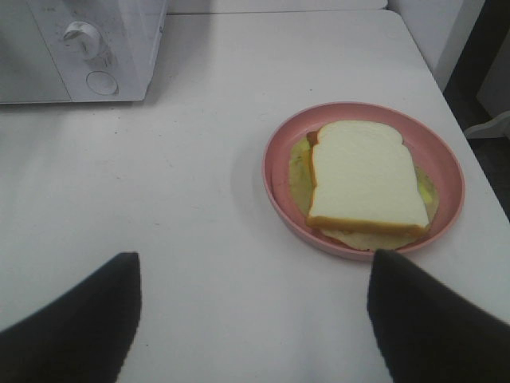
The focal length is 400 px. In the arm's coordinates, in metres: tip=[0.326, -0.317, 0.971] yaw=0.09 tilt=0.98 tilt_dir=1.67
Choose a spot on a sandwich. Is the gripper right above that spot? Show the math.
Sandwich: pixel (362, 179)
Spot straight below the gripper: below the image
Offset right in the image ~ 0.108 m
Offset up in the image ~ 0.174 m
Image right, in the arm's axes = (cos(yaw), sin(yaw)) = (cos(0.09), sin(0.09)) = (0.996, 0.090)
Image up, in the arm's axes = (-sin(yaw), cos(yaw)) = (-0.090, 0.996)
Move = offset right * image right + offset up * image up = 0.108 * (0.996, 0.090) + 0.174 * (-0.090, 0.996) = (0.092, 0.183) m
Target = tip + move = (0.326, -0.317) + (0.092, 0.183) = (0.418, -0.134) m
Length of the move = sqrt(0.092**2 + 0.183**2) = 0.205 m
Lined up (within 0.02 m)? 0.205 >= 0.02, so no
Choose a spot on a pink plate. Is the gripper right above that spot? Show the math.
Pink plate: pixel (275, 159)
Spot straight below the gripper: below the image
Offset right in the image ~ 0.029 m
Offset up in the image ~ 0.229 m
Image right, in the arm's axes = (cos(yaw), sin(yaw)) = (cos(0.09), sin(0.09)) = (0.996, 0.090)
Image up, in the arm's axes = (-sin(yaw), cos(yaw)) = (-0.090, 0.996)
Move = offset right * image right + offset up * image up = 0.029 * (0.996, 0.090) + 0.229 * (-0.090, 0.996) = (0.008, 0.231) m
Target = tip + move = (0.326, -0.317) + (0.008, 0.231) = (0.334, -0.086) m
Length of the move = sqrt(0.008**2 + 0.231**2) = 0.231 m
Lined up (within 0.02 m)? 0.231 >= 0.02, so no
